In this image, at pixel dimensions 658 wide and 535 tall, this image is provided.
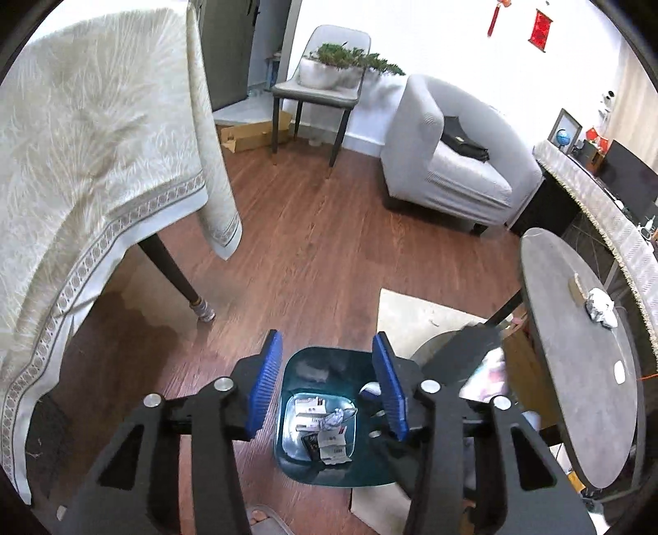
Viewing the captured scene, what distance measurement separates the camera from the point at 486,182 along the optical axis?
91.0 cm

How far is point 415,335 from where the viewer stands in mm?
762

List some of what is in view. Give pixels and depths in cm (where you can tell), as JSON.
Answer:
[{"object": "crumpled foil ball", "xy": [600, 309]}, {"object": "cloth-covered table", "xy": [82, 144]}, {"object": "round grey table", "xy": [576, 390]}, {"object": "grey armchair", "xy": [448, 164], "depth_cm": 88.5}, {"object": "chair", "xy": [316, 94], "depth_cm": 93.1}, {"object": "teal trash bin", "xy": [318, 364], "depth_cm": 45.2}]

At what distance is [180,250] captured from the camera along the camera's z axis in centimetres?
79.2

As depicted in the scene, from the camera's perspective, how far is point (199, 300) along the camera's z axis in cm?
59.6

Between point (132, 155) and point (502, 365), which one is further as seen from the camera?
point (132, 155)

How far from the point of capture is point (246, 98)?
210.4cm

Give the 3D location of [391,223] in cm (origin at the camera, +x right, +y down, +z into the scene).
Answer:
(29.4, -22.3, 110.4)

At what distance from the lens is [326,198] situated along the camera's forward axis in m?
1.124

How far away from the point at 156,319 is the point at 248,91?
101.21 inches

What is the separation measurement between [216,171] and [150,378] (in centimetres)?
56.4

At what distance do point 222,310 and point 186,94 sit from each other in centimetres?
60.0

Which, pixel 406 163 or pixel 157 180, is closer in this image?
pixel 157 180

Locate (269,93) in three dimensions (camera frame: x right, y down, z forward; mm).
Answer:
(-662, -2087, 2348)

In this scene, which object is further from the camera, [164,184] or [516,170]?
[516,170]

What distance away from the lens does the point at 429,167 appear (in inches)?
35.45

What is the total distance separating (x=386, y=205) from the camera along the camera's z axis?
119.1cm

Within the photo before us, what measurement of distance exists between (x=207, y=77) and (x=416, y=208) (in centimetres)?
194.8
